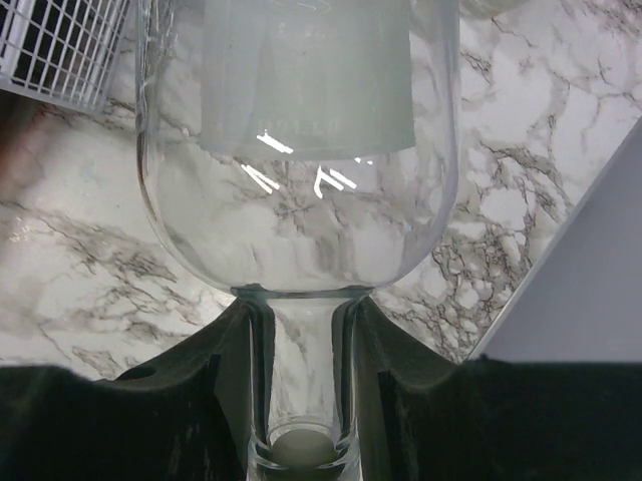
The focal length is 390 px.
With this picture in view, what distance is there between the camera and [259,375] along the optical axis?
0.403 feet

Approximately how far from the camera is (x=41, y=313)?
12.22 inches

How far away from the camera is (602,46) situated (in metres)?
0.375

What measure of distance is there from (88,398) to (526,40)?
0.428m

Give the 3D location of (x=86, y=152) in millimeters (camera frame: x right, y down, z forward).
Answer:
(-179, -68, 293)

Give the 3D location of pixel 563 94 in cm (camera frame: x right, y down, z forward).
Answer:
(23.2, -14.4, 37.7)

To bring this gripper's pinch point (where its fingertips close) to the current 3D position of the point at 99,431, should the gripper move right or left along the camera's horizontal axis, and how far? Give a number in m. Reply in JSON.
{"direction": "left", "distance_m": 0.020}

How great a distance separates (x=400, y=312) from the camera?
0.388 m

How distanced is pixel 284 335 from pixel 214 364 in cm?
4.7

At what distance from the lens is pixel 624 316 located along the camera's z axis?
35.4cm

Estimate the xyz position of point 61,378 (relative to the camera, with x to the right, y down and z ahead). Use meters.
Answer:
(-0.027, 0.014, 0.040)

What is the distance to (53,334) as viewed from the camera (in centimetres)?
31.6

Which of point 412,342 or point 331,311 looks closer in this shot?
point 412,342

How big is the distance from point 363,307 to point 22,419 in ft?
0.296

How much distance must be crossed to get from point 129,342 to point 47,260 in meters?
0.092

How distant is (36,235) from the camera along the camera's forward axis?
0.297 meters

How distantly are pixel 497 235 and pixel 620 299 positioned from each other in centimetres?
12.3

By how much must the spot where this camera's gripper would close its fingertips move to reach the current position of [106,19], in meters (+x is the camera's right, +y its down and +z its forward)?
(-0.132, -0.162, 0.098)

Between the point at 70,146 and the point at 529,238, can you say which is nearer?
the point at 70,146

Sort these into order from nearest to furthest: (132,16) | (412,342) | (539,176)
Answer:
(412,342), (132,16), (539,176)

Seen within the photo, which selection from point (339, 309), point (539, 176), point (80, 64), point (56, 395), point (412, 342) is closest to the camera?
point (56, 395)

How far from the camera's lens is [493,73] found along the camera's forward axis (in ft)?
1.164

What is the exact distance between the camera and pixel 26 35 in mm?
171

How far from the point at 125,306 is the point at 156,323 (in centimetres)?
2.9

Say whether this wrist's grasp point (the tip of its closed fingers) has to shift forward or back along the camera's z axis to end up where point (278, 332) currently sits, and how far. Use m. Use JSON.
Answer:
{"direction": "back", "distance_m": 0.023}

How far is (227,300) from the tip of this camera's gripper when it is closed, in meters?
0.212
